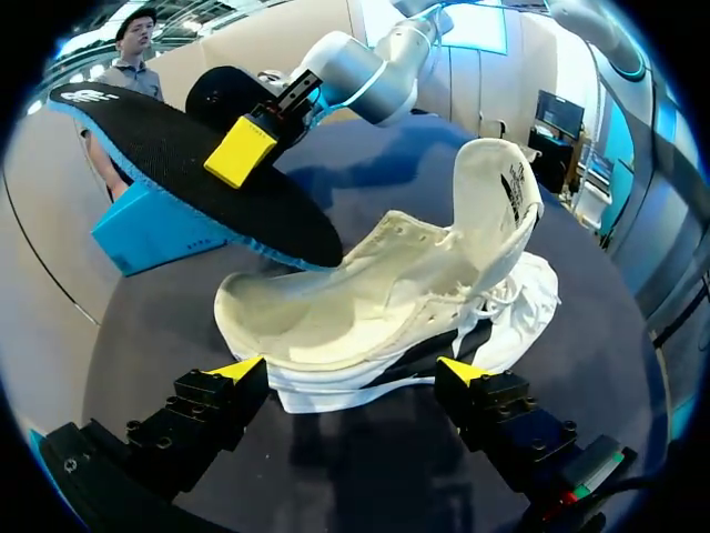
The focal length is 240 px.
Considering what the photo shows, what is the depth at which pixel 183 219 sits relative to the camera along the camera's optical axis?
0.928ft

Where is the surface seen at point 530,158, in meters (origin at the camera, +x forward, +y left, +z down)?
(1.347, -1.465, -0.940)

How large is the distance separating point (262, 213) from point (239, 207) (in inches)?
0.48

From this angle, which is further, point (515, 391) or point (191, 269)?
point (191, 269)

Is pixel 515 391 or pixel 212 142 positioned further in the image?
pixel 212 142

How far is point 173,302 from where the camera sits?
0.271 metres

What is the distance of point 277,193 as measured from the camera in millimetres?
117

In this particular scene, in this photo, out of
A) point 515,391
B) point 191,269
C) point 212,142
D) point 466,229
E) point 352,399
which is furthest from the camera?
point 191,269

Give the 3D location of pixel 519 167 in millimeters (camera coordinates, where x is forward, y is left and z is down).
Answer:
(70, -67, -42)

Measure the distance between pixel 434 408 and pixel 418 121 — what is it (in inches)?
33.66

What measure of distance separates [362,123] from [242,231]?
32.16 inches

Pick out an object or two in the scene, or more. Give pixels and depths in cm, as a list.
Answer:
- insole (166,156): 6.4 cm

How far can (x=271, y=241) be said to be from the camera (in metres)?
0.089

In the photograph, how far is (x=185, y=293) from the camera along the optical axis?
0.279m

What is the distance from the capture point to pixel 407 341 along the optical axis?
0.357 feet

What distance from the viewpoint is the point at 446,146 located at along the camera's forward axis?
0.508m

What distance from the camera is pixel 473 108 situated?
59.86 inches

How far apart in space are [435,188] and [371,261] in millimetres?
288
